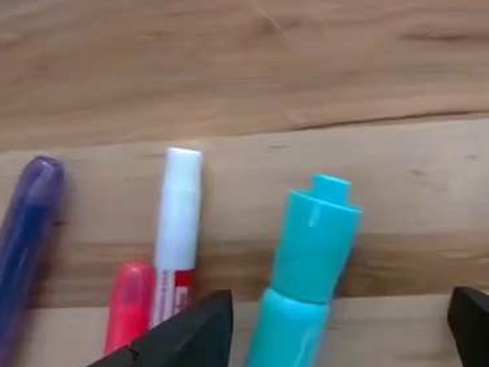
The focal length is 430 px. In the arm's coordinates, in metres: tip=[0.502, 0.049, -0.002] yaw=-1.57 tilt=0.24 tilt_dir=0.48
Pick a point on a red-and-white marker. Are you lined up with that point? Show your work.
Red-and-white marker: at (172, 245)
Going straight down, the gripper lands at: (348, 298)
Offset right in the image ≈ -0.045 m
Offset up in the image ≈ 0.014 m
Image right, in the arm's axes = (cos(yaw), sin(yaw)) = (cos(-1.57), sin(-1.57)) = (0.001, -1.000)
Image up, in the arm's axes = (-sin(yaw), cos(yaw)) = (1.000, 0.001)
Move = offset right × image right + offset up × image up = -0.045 × (0.001, -1.000) + 0.014 × (1.000, 0.001) = (0.014, 0.045) m
Target = tip + move = (0.502, 0.049) + (0.014, 0.045) = (0.516, 0.094) m
Length of the move = √(0.014² + 0.045²) = 0.047 m
Lined up (within 0.02 m)? 0.047 ≥ 0.02, so no
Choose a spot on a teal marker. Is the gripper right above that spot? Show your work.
Teal marker: at (298, 350)
Going straight down, the gripper lands at: (348, 298)
Offset right in the image ≈ -0.012 m
Offset up in the image ≈ -0.009 m
Image right, in the arm's axes = (cos(yaw), sin(yaw)) = (cos(-1.57), sin(-1.57)) = (0.001, -1.000)
Image up, in the arm's axes = (-sin(yaw), cos(yaw)) = (1.000, 0.001)
Move = offset right × image right + offset up × image up = -0.012 × (0.001, -1.000) + (-0.009) × (1.000, 0.001) = (-0.009, 0.012) m
Target = tip + move = (0.502, 0.049) + (-0.009, 0.012) = (0.493, 0.061) m
Length of the move = √((-0.009)² + 0.012²) = 0.015 m
Lined up (within 0.02 m)? 0.015 < 0.02, so yes
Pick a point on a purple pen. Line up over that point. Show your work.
Purple pen: at (5, 277)
Going straight down, the gripper lands at: (348, 298)
Offset right in the image ≈ -0.090 m
Offset up in the image ≈ 0.005 m
Image right, in the arm's axes = (cos(yaw), sin(yaw)) = (cos(-1.57), sin(-1.57)) = (0.001, -1.000)
Image up, in the arm's axes = (-sin(yaw), cos(yaw)) = (1.000, 0.001)
Move = offset right × image right + offset up × image up = -0.090 × (0.001, -1.000) + 0.005 × (1.000, 0.001) = (0.005, 0.090) m
Target = tip + move = (0.502, 0.049) + (0.005, 0.090) = (0.507, 0.139) m
Length of the move = √(0.005² + 0.090²) = 0.090 m
Lined up already (within 0.02 m)? 0.090 ≥ 0.02, so no
